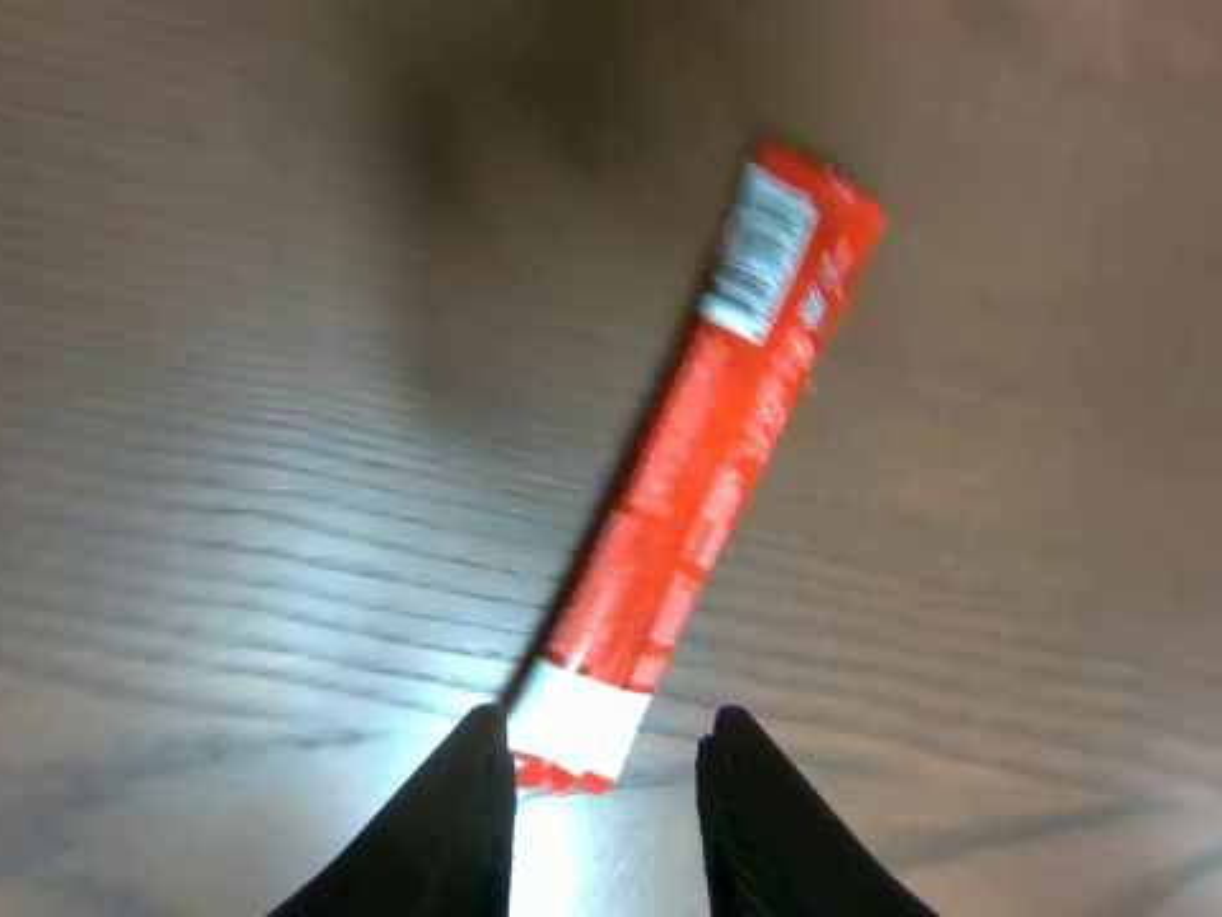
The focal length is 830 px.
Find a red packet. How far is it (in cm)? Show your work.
Pixel: (805, 220)
Opposite edges: (542, 787), (828, 167)
Size in the image = sqrt((828 - 542)**2 + (787 - 167)**2) = 683 px
True size ~ 15.7 cm
Distance = focal length * true size / size in the image = 830 * 15.7 / 683 = 19.1 cm
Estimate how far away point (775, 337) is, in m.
0.181
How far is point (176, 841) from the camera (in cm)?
19.3
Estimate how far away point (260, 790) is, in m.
0.194
